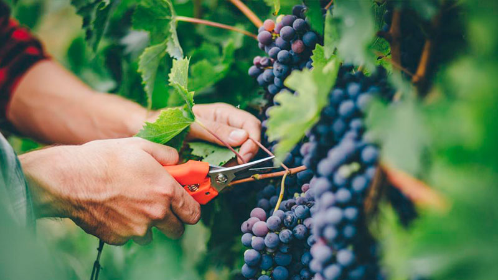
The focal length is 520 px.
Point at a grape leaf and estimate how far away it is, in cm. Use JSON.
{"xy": [301, 102], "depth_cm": 38.9}
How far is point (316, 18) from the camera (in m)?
0.436
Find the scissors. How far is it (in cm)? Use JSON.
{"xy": [211, 177], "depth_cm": 54.1}
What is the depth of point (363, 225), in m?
0.381
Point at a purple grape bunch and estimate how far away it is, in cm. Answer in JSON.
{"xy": [283, 50], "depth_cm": 50.2}
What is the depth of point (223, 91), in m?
0.695
